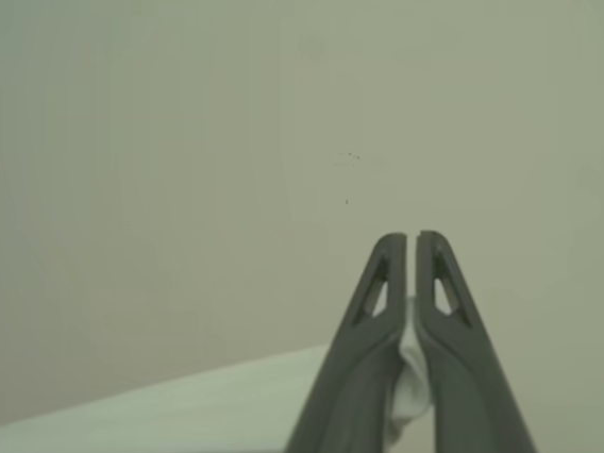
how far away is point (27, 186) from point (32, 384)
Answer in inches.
About 4.0 inches, straight-line.
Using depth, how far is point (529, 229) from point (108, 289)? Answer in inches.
Estimated: 9.0 inches.
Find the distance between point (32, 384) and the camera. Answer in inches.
The camera is 12.0 inches from point (32, 384).
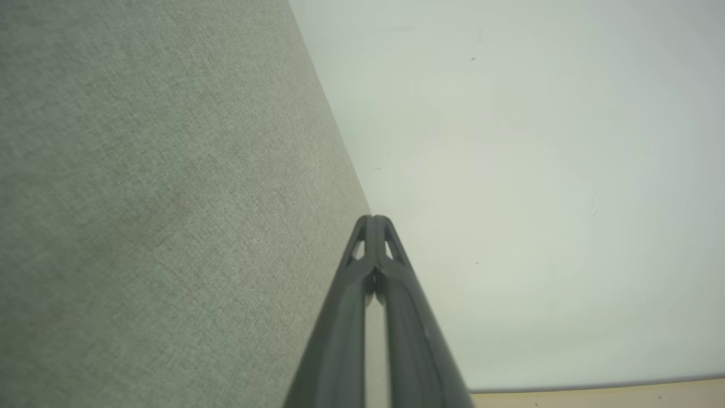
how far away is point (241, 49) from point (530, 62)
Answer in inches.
About 17.7 inches, straight-line.
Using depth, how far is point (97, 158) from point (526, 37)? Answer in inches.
Estimated: 22.1 inches.
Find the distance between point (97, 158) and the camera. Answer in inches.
The camera is 4.7 inches from point (97, 158).
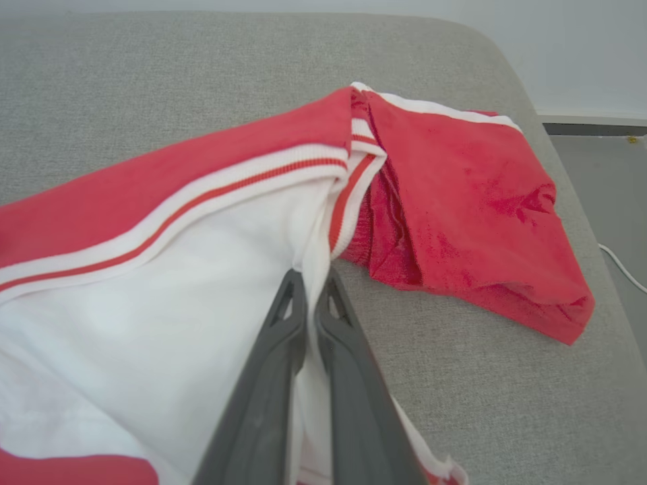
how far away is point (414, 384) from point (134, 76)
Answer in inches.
About 12.1 inches, straight-line.
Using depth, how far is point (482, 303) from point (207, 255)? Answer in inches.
Estimated: 6.4 inches.
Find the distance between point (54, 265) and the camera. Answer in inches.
The camera is 6.5 inches from point (54, 265).
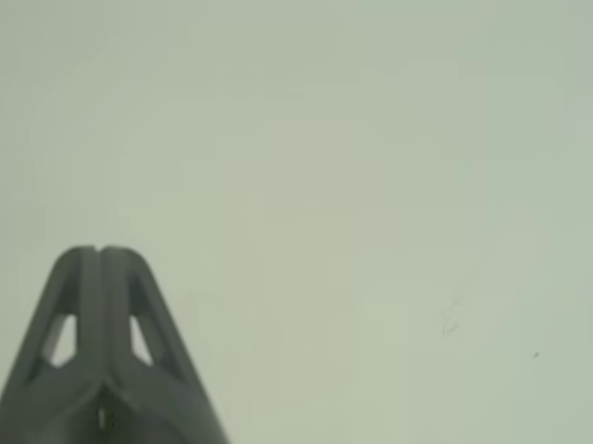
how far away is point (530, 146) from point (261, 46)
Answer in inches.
About 8.8 inches, straight-line.
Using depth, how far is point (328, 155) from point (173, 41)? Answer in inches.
Estimated: 5.9 inches.
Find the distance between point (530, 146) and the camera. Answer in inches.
The camera is 25.3 inches from point (530, 146).
